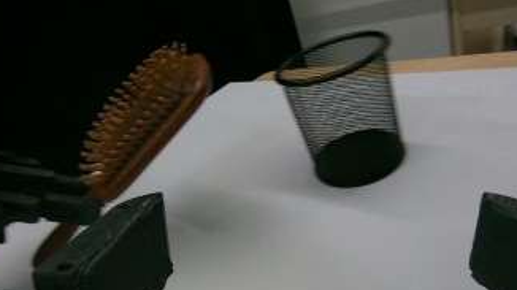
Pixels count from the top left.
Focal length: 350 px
To swap the places of the cup and the wooden paddle hairbrush, which way in the image must the wooden paddle hairbrush move, right or left?
A. right
B. left
-> A
If you subtract the horizontal image position of the wooden paddle hairbrush from that of the cup, measured from the left edge, is the result positive?
A. no
B. yes
-> B
